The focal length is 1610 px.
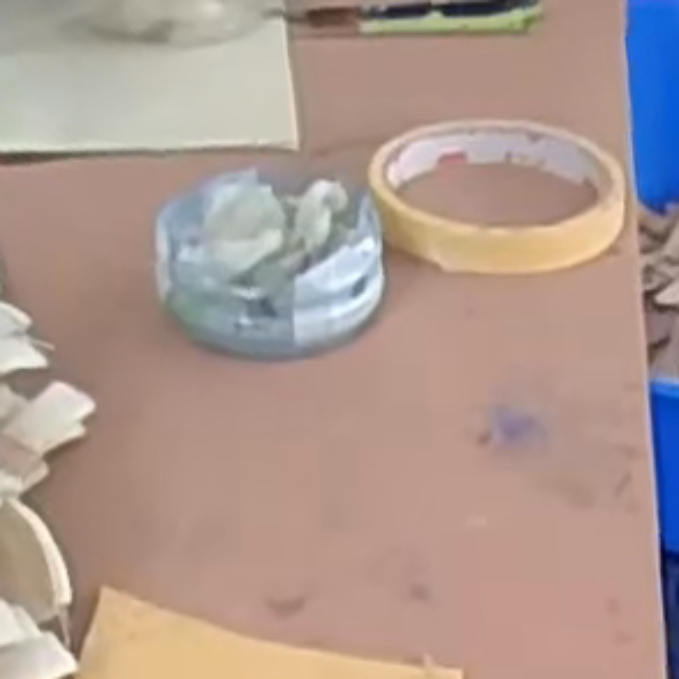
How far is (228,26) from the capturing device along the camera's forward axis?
694 millimetres

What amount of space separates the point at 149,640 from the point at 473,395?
0.456 ft

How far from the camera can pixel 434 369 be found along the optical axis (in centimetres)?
49.5

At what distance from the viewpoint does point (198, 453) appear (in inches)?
18.00

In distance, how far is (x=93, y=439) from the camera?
1.485 ft

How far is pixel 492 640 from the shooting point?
15.49 inches

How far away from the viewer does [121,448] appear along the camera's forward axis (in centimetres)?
45.3

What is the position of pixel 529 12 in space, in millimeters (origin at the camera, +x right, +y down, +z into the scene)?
(81, -139, 699)

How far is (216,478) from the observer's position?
1.468 feet

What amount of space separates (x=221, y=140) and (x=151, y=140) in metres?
0.028

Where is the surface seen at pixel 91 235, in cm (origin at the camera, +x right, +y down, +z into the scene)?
(-8.6, -3.6, 56.3)

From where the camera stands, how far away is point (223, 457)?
0.458 m

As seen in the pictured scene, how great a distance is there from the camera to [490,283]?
0.538 meters

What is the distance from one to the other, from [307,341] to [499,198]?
0.470ft

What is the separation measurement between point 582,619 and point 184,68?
0.368m

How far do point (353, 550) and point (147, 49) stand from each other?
33.6 cm

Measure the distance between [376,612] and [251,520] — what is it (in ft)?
0.160

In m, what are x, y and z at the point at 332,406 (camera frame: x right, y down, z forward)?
(-0.002, 0.020, 0.484)
